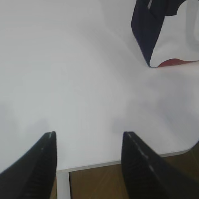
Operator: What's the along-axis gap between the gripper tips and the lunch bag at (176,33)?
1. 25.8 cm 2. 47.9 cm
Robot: 1
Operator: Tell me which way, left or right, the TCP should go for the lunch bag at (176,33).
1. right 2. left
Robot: 1
